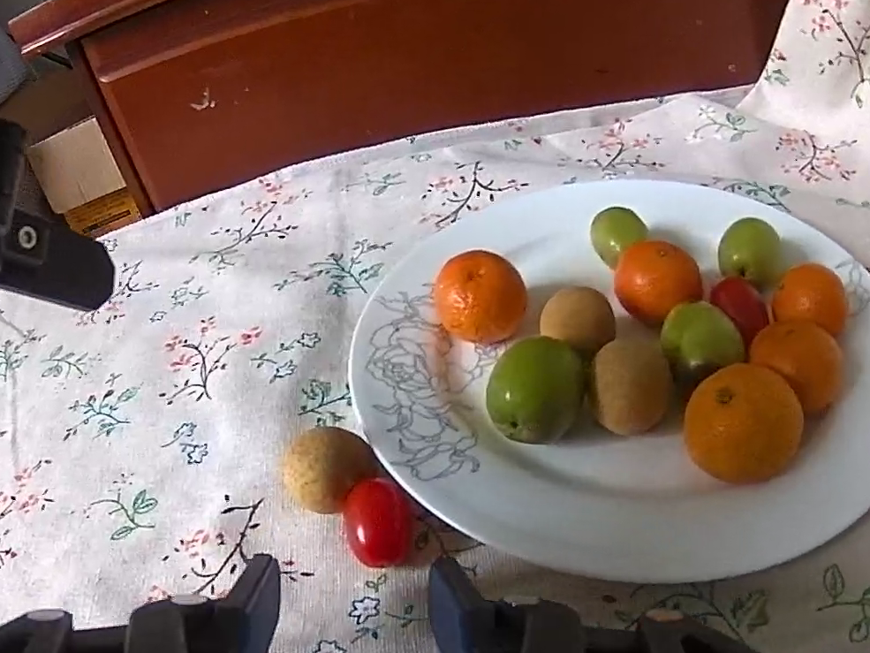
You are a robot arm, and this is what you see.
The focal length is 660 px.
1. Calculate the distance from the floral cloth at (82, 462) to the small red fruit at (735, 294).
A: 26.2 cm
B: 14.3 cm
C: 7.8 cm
A: 26.2 cm
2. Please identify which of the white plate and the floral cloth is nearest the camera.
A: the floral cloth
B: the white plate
B: the white plate
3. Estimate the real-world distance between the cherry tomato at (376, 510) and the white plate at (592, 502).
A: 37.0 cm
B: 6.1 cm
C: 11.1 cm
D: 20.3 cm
B: 6.1 cm
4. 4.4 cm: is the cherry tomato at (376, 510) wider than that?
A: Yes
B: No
B: No
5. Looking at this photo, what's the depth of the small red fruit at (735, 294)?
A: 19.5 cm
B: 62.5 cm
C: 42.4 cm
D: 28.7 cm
A: 19.5 cm
